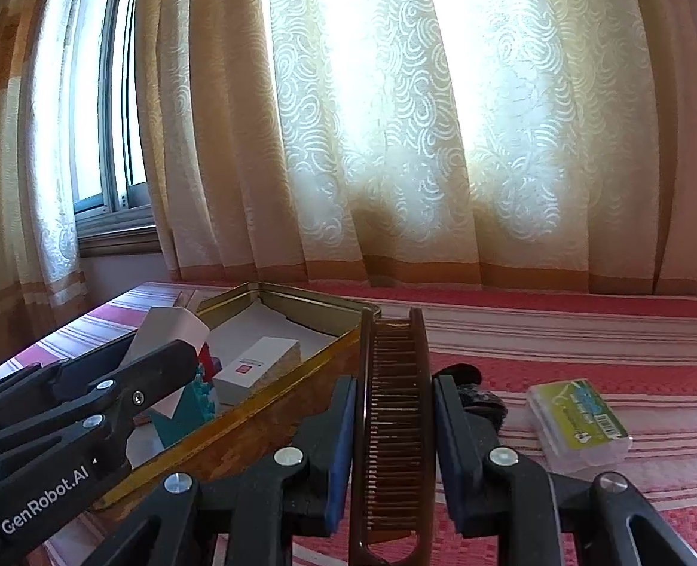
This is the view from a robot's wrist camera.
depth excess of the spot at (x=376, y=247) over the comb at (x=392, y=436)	0.44 metres
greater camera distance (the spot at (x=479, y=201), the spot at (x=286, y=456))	The spot at (x=479, y=201)
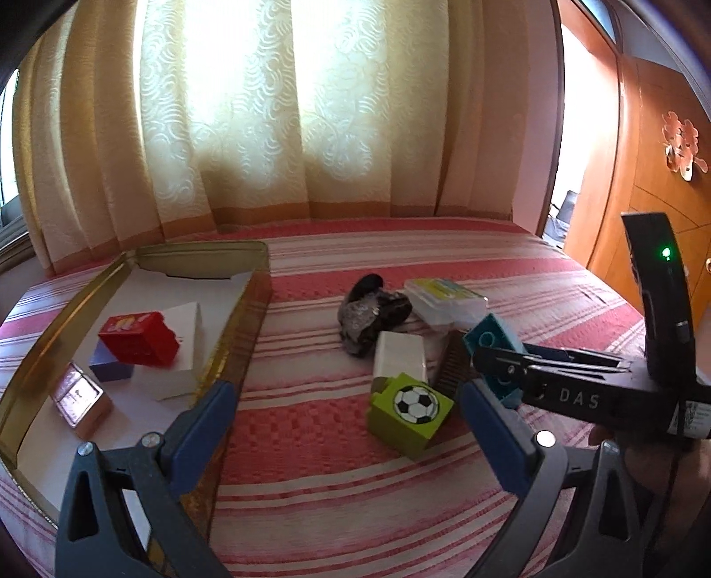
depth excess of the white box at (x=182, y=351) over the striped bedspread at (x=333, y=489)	0.03 metres
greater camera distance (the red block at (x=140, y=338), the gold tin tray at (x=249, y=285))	The gold tin tray
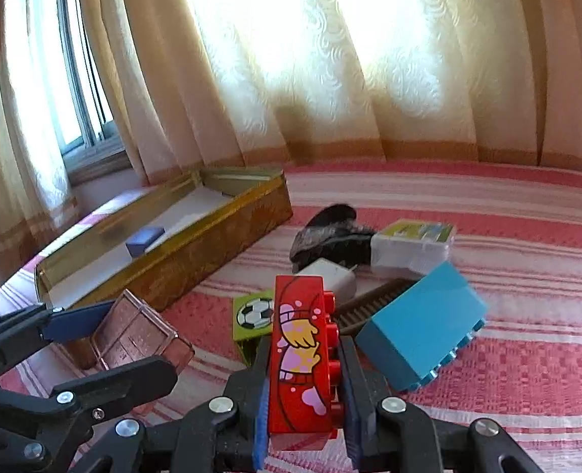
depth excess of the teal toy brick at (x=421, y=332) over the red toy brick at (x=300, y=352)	0.03 metres
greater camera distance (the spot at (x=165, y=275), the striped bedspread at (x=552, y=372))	The spot at (x=165, y=275)
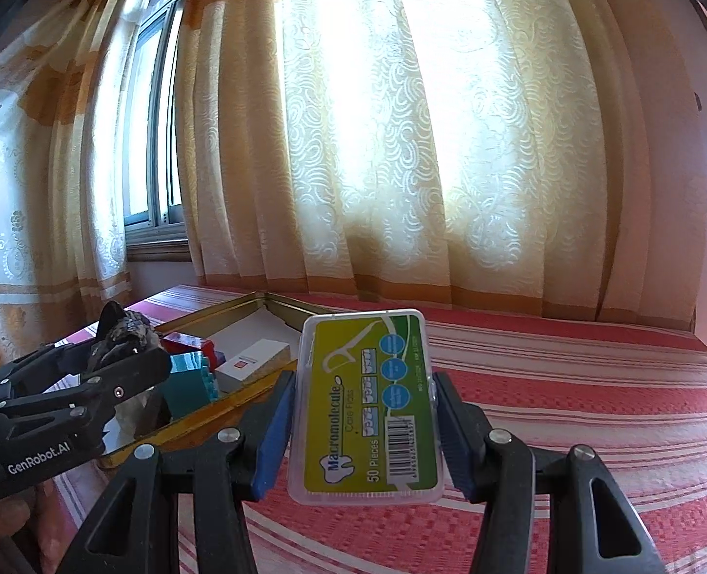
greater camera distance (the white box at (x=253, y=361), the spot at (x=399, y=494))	The white box at (x=253, y=361)
